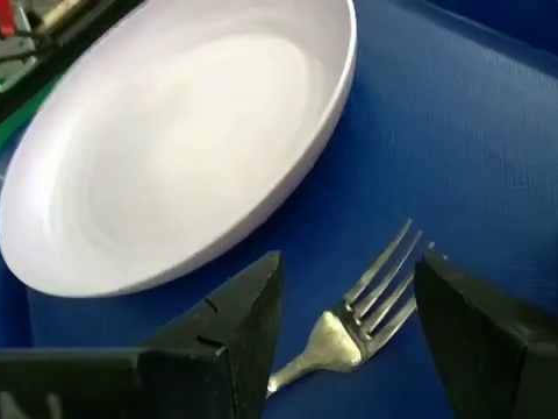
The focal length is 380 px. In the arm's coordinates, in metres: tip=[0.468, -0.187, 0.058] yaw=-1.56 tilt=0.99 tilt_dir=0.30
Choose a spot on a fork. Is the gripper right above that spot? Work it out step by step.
Fork: pixel (348, 339)
Where the gripper would land: (397, 316)
Error right in the picture ≈ -0.021 m
Error up in the picture ≈ -0.008 m
Picture right, in the arm's axes = (cos(yaw), sin(yaw)) = (cos(-1.56), sin(-1.56)) = (0.011, -1.000)
Picture up, in the arm's axes = (-sin(yaw), cos(yaw)) = (1.000, 0.011)
Move = error right × picture right + error up × picture up = -0.021 × (0.011, -1.000) + (-0.008) × (1.000, 0.011) = (-0.008, 0.021) m
New position = tip + move = (0.468, -0.187) + (-0.008, 0.021) = (0.460, -0.166) m
Distance to move = √((-0.008)² + 0.021²) = 0.022 m
Lined up (within 0.02 m)? 0.022 ≥ 0.02, so no
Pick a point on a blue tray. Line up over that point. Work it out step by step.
Blue tray: pixel (453, 151)
Where the gripper would land: (397, 316)
Error right in the picture ≈ 0.034 m
Error up in the picture ≈ 0.070 m
Picture right, in the arm's axes = (cos(yaw), sin(yaw)) = (cos(-1.56), sin(-1.56)) = (0.011, -1.000)
Picture up, in the arm's axes = (-sin(yaw), cos(yaw)) = (1.000, 0.011)
Move = error right × picture right + error up × picture up = 0.034 × (0.011, -1.000) + 0.070 × (1.000, 0.011) = (0.070, -0.033) m
New position = tip + move = (0.468, -0.187) + (0.070, -0.033) = (0.538, -0.220) m
Distance to move = √(0.070² + (-0.033)²) = 0.077 m
Lined up already (within 0.02 m)? 0.077 ≥ 0.02, so no
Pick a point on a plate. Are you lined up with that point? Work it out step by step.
Plate: pixel (177, 135)
Where the gripper would land: (397, 316)
Error right in the picture ≈ -0.131 m
Error up in the picture ≈ 0.129 m
Picture right, in the arm's axes = (cos(yaw), sin(yaw)) = (cos(-1.56), sin(-1.56)) = (0.011, -1.000)
Picture up, in the arm's axes = (-sin(yaw), cos(yaw)) = (1.000, 0.011)
Move = error right × picture right + error up × picture up = -0.131 × (0.011, -1.000) + 0.129 × (1.000, 0.011) = (0.128, 0.132) m
New position = tip + move = (0.468, -0.187) + (0.128, 0.132) = (0.596, -0.055) m
Distance to move = √(0.128² + 0.132²) = 0.184 m
Lined up (within 0.02 m)? 0.184 ≥ 0.02, so no
